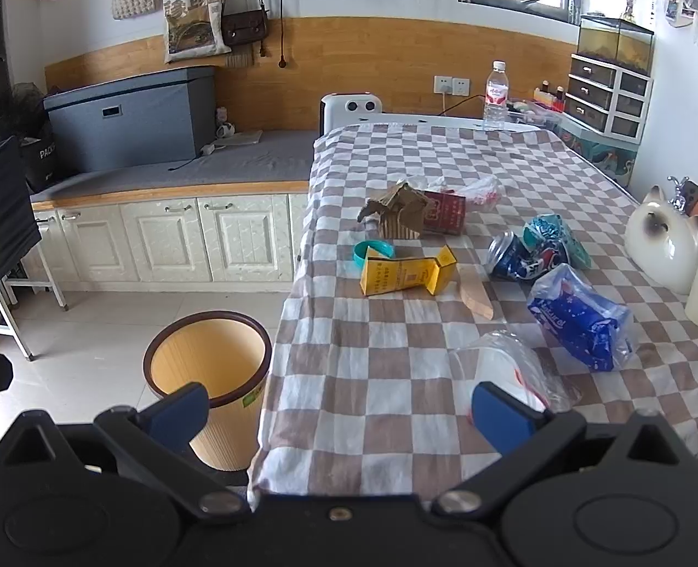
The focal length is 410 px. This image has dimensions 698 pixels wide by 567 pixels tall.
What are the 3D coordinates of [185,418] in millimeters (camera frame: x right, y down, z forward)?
(-48, 40, 109)

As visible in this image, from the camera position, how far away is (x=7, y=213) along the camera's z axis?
1113 millimetres

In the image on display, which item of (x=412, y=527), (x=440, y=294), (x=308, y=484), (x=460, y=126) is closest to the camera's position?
(x=412, y=527)

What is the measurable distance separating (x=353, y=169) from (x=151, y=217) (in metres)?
1.02

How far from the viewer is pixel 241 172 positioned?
1.39 m

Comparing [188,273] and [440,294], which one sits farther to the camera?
[188,273]

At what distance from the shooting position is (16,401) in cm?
112.0

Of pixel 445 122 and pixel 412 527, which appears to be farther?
pixel 445 122

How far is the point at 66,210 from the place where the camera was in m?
1.41

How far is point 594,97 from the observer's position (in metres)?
1.27

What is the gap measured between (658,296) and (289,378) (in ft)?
1.67

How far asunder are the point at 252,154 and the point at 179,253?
1.622ft

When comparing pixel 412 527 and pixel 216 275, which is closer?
pixel 412 527

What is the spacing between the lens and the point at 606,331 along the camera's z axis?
356 millimetres

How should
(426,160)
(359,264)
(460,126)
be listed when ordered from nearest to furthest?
(359,264), (426,160), (460,126)

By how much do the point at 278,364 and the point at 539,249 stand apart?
35.9 cm

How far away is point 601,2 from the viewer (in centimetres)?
128.7

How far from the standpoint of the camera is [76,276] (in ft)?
5.30

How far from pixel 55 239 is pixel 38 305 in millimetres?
378

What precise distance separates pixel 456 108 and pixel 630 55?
878mm

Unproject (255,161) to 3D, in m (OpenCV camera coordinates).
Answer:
(-0.356, -0.464, 1.475)

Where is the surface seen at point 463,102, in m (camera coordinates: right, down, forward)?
(0.539, -0.852, 1.736)

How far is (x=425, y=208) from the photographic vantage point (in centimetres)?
53.8
